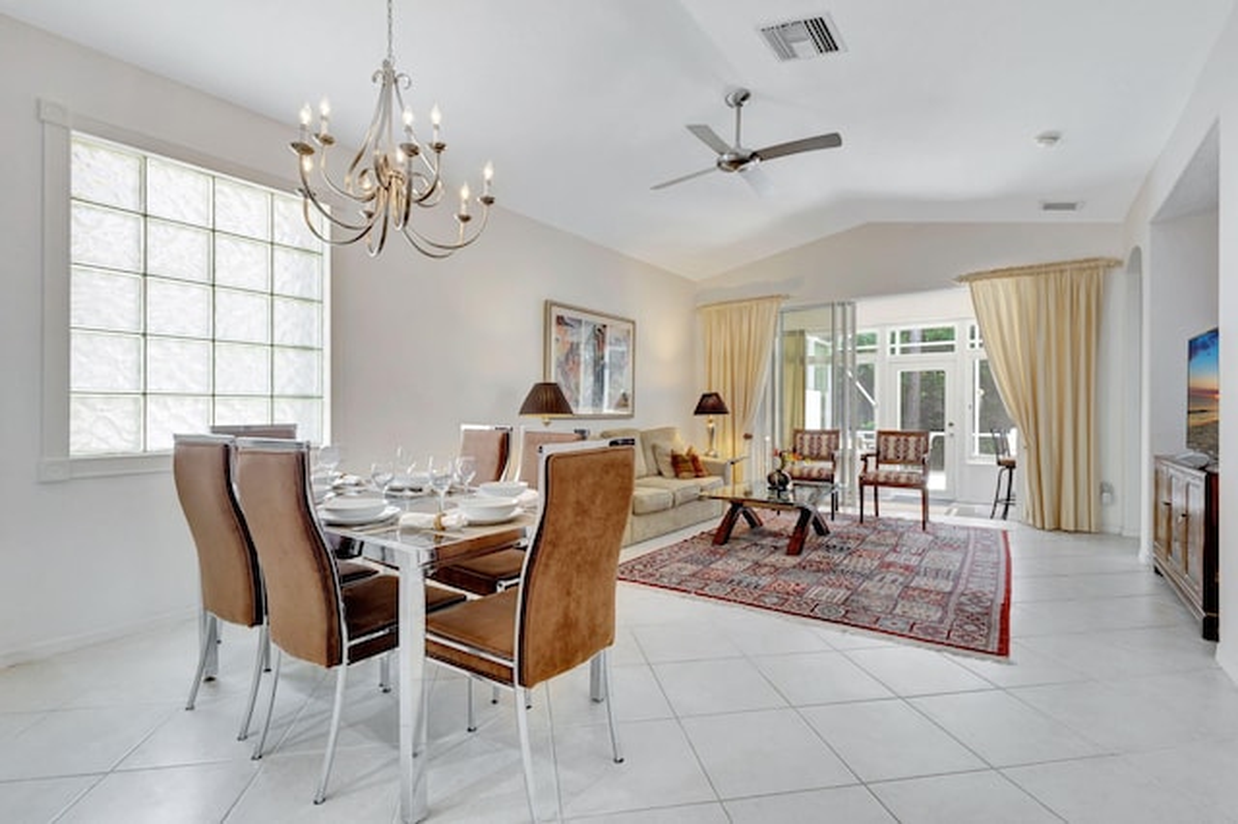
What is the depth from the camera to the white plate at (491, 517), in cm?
184.7
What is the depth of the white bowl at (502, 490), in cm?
232.6
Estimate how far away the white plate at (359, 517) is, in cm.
186.6
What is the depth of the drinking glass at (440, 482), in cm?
214.0
